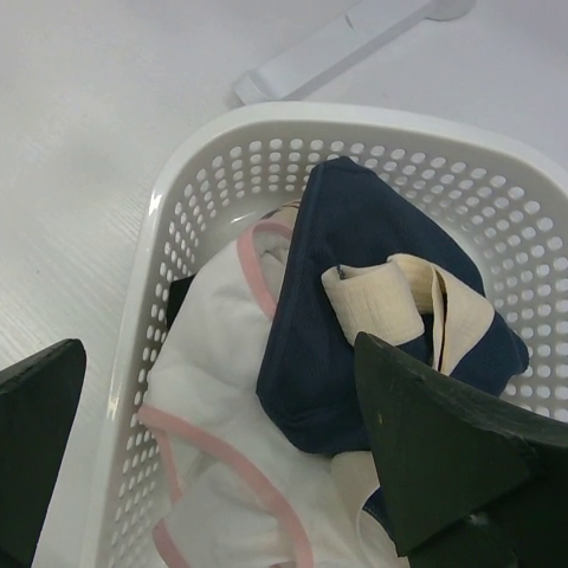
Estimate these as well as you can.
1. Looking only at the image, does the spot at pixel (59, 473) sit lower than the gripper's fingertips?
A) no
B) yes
B
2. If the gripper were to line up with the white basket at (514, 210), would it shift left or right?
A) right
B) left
A
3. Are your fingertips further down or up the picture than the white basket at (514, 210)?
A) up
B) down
B
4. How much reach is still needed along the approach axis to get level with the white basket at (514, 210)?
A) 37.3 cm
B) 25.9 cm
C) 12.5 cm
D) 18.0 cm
C
